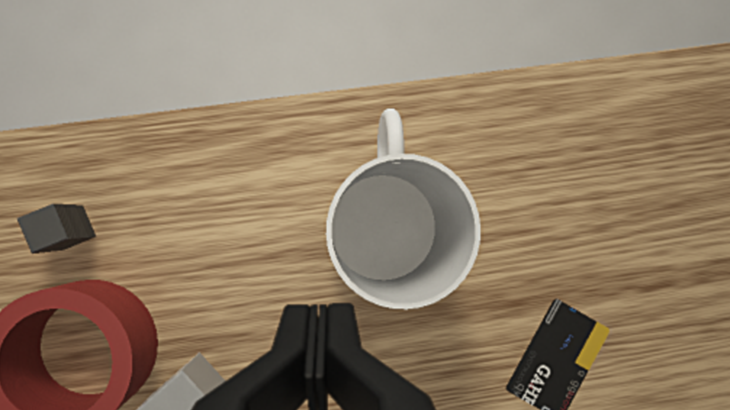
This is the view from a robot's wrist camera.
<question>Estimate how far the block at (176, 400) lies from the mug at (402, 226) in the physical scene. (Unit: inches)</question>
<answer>Estimated: 8 in.</answer>
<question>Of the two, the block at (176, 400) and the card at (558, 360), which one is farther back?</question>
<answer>The card lies farther out.</answer>
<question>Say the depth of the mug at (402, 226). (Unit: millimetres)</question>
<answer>Around 375 mm.</answer>
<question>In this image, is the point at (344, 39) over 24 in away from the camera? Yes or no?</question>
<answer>Yes.</answer>
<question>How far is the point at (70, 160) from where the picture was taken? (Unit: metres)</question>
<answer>Close to 0.36 m.</answer>
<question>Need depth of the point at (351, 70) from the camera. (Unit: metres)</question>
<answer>It's 1.23 m away.</answer>
